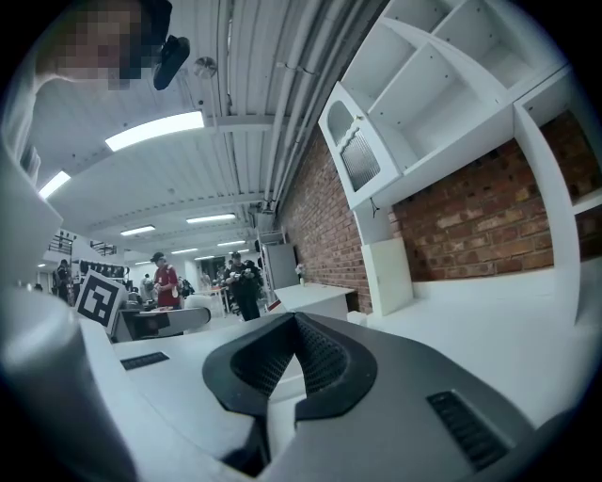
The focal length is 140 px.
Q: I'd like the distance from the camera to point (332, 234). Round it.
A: It's 143 cm away.
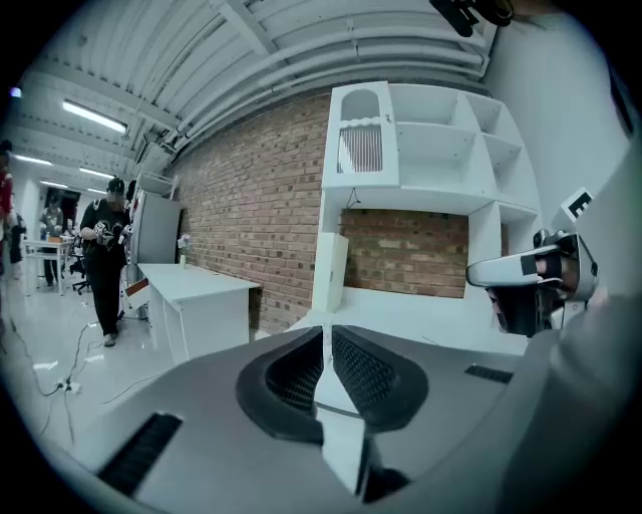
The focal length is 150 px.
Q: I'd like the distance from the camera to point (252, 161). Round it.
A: It's 114 cm away.
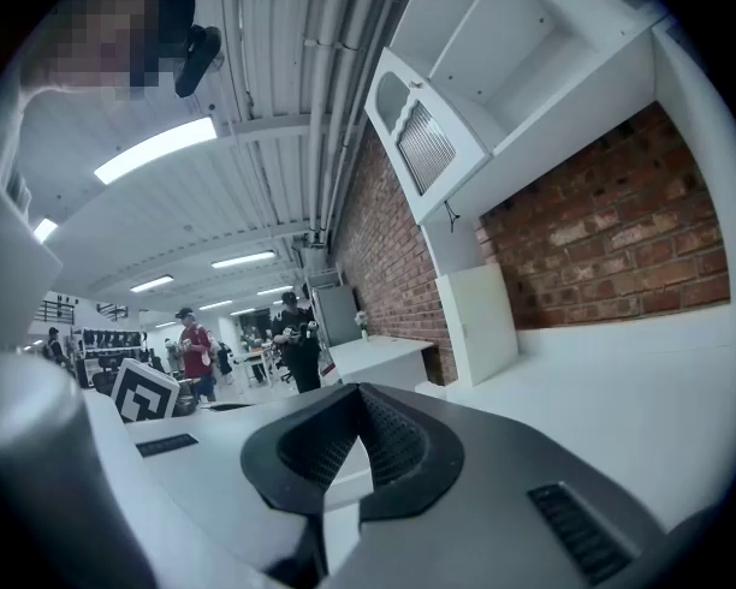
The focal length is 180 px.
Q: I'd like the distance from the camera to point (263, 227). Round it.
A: It's 270 cm away.
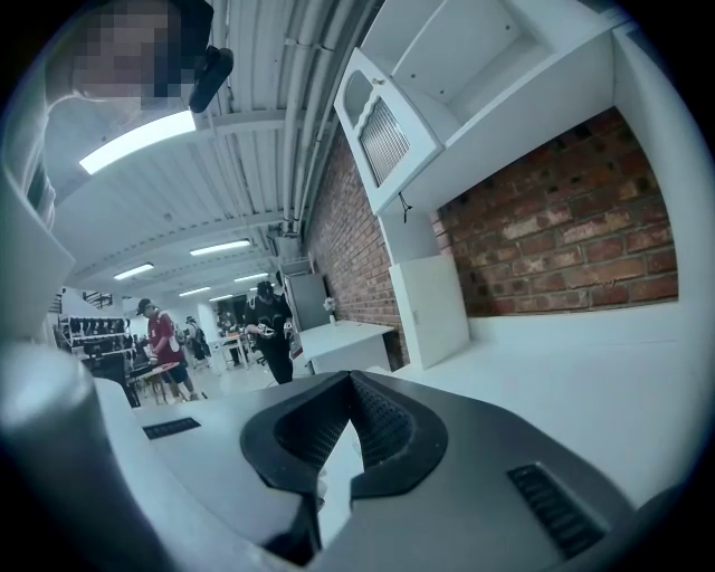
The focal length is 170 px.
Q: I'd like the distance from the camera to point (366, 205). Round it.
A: It's 110 cm away.
